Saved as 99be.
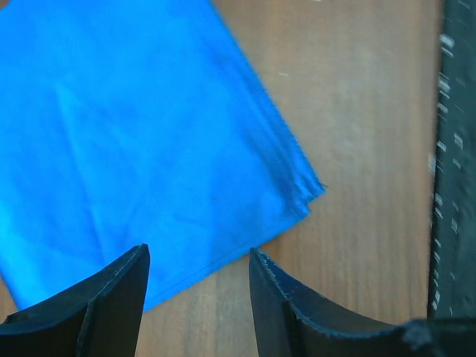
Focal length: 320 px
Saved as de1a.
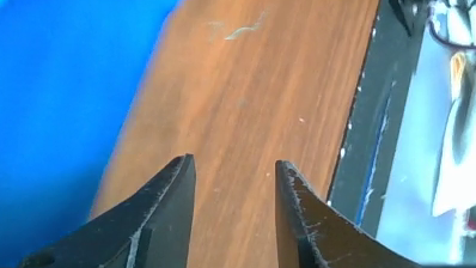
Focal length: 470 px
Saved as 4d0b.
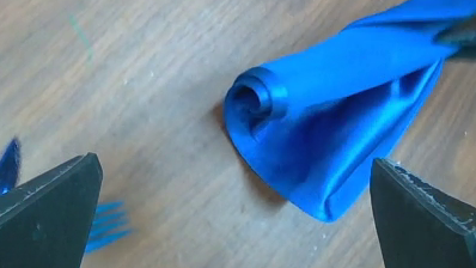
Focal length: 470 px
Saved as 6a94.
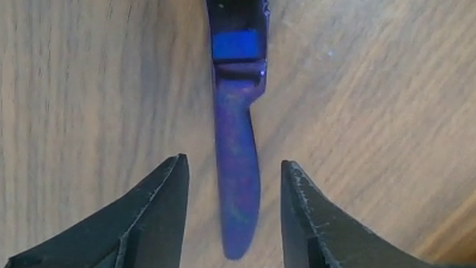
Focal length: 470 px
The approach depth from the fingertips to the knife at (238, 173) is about 0.020 m.
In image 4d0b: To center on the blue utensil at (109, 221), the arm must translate left.
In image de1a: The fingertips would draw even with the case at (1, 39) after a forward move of 0.020 m.
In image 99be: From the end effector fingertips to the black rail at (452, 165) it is 0.159 m.
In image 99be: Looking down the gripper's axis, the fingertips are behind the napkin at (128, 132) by 0.110 m.
